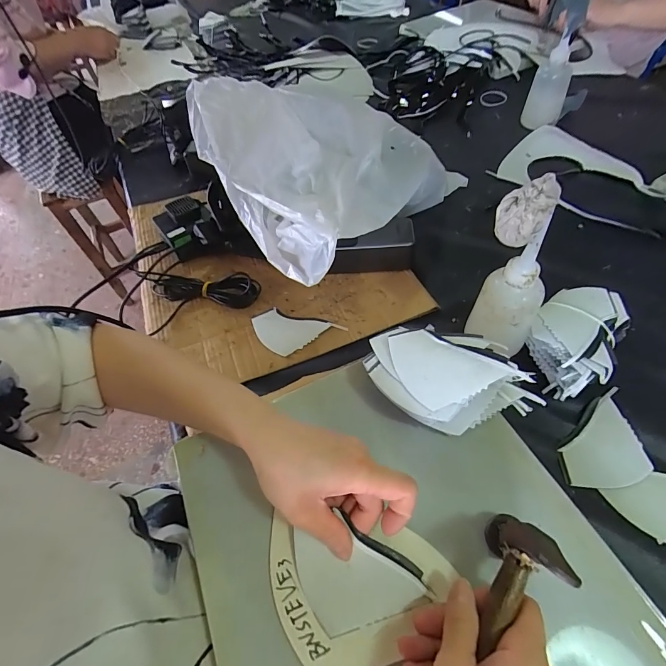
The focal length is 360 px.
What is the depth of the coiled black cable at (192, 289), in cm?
49.5
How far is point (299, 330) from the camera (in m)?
0.46
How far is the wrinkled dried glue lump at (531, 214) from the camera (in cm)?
29.9
